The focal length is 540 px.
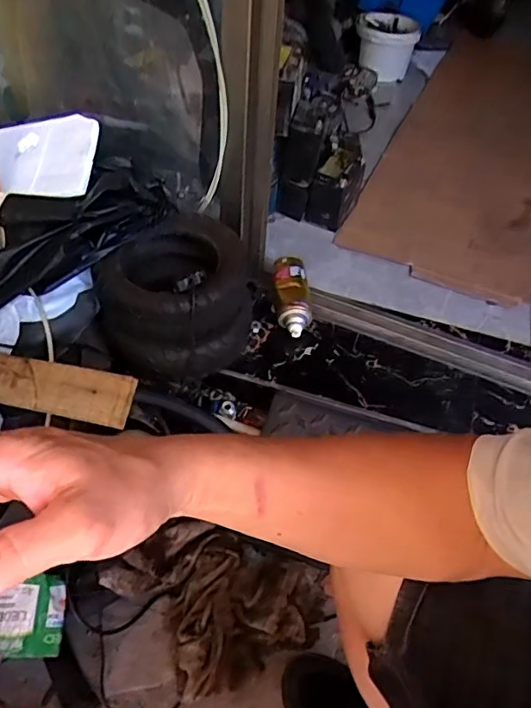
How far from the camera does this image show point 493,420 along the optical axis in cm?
92.6

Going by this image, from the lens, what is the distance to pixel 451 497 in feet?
1.198

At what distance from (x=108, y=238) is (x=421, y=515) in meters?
0.683

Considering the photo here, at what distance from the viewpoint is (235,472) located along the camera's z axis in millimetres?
319

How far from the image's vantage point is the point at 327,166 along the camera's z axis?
3.856 feet

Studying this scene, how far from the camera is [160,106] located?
1.107 metres

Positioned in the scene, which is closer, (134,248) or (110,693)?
(110,693)

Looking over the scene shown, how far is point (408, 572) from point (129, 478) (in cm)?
21.4

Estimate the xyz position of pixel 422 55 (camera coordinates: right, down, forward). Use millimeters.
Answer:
(597, -1133, 2040)

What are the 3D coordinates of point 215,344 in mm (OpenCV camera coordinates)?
(-83, -15, 898)

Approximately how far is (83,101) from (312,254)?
22.38 inches

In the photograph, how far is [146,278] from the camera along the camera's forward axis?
98.8cm

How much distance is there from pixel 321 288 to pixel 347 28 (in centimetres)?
114.4

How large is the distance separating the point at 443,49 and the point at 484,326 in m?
1.660

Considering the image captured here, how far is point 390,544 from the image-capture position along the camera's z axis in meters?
0.365

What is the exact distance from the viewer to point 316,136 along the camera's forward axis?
1.141 metres

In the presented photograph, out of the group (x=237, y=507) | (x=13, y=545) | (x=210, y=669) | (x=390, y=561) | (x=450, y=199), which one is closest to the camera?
(x=13, y=545)

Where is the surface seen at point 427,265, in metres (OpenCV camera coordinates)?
(0.355, -0.193, 1.175)

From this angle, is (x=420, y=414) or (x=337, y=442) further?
(x=420, y=414)

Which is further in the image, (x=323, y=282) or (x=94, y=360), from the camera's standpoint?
(x=323, y=282)

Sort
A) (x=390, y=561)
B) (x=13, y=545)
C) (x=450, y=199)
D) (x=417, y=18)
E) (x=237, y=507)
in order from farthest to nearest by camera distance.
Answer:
1. (x=417, y=18)
2. (x=450, y=199)
3. (x=390, y=561)
4. (x=237, y=507)
5. (x=13, y=545)

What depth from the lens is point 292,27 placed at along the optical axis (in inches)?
63.87

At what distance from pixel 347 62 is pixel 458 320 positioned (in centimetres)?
110.5
